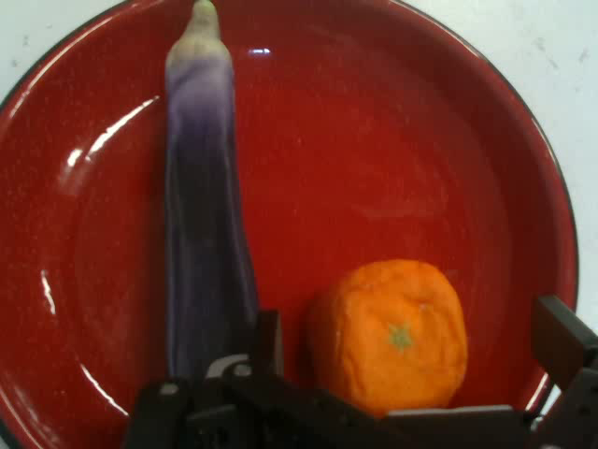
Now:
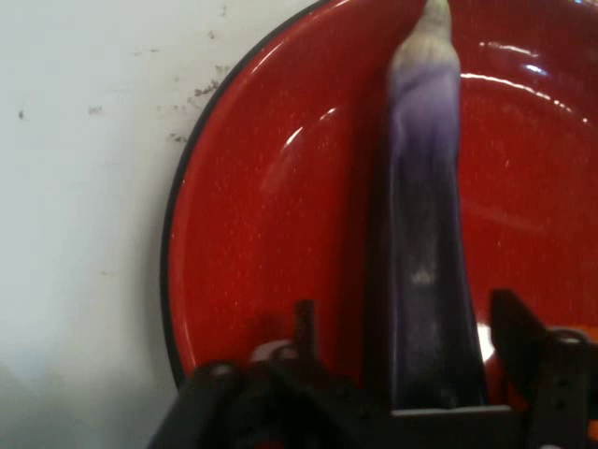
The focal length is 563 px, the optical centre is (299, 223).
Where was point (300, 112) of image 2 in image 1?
[99, 119]
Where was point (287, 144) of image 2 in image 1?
[90, 151]
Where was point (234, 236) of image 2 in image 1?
[38, 239]
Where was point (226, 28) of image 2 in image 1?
[28, 54]
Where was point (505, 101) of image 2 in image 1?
[294, 87]
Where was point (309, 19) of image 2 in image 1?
[84, 33]
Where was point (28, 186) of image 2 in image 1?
out of view
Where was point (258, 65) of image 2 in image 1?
[36, 79]
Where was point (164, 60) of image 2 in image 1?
out of view
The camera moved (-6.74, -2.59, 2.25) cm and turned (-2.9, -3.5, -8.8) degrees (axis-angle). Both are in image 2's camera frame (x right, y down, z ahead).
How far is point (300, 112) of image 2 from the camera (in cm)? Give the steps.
In image 1: (99, 119)
Lens distortion: small
With the camera's turn undone = (99, 119) rotated by (2.9, 3.5, 8.8) degrees = (155, 65)
Shift in x = 155 - 300 = -145 px
Pixels from centre = 155 - 299 = -144 px
Depth = (focal length * move right - pixels from centre * move ahead) / shift = (563 * (-6.74) - (-144) * 2.25) / (-145) = (-3794.62 - (-324)) / (-145) = -3470.62 / (-145) = 23.9 cm
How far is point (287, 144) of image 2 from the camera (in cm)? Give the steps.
In image 1: (90, 151)
Lens distortion: small
With the camera's turn undone = (90, 151) rotated by (2.9, 3.5, 8.8) degrees = (142, 95)
Shift in x = 142 - 287 = -145 px
Pixels from centre = 142 - 299 = -157 px
Depth = (focal length * move right - pixels from centre * move ahead) / shift = (563 * (-6.74) - (-157) * 2.25) / (-145) = (-3794.62 - (-353.25)) / (-145) = -3441.37 / (-145) = 23.7 cm
